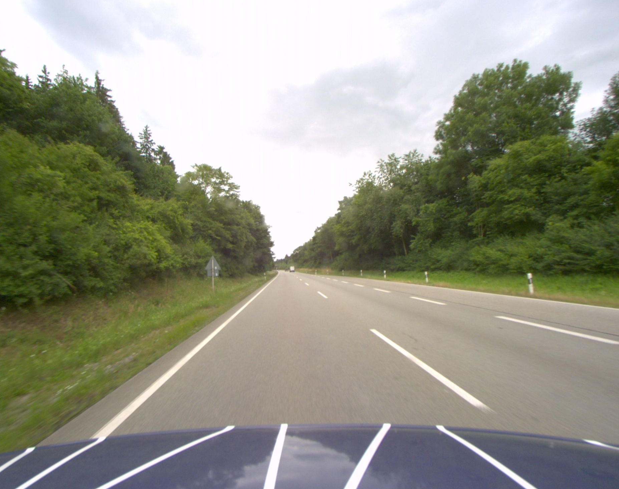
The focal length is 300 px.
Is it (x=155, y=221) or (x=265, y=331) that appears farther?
(x=155, y=221)

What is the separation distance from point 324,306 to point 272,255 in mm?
55129

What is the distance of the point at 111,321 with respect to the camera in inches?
360

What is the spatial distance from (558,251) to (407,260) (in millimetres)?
20870

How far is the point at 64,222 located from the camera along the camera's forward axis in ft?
28.1

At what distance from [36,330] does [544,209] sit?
28355 mm

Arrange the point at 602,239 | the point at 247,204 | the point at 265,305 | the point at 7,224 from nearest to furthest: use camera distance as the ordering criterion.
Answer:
the point at 7,224, the point at 265,305, the point at 602,239, the point at 247,204

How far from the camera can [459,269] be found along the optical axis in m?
28.0

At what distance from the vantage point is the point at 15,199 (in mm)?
8003

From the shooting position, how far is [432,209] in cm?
3260

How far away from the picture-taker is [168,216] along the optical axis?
23221 millimetres

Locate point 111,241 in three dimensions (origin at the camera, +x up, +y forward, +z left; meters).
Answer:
(0.14, 11.90, 8.23)

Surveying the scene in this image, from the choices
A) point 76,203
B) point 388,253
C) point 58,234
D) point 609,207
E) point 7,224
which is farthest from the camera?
point 388,253

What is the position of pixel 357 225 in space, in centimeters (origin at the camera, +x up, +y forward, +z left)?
(264, 4559, -668)

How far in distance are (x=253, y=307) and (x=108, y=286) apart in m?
5.62

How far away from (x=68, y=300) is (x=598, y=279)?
905 inches

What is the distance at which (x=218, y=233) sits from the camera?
31.0 metres

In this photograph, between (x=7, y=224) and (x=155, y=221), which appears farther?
(x=155, y=221)

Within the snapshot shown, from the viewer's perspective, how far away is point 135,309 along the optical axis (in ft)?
36.8

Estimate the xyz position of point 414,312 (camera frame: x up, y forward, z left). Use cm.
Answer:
(-240, 1080, -360)

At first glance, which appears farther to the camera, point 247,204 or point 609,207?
point 247,204

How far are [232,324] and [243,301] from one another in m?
6.75

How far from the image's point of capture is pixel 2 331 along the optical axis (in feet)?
20.2
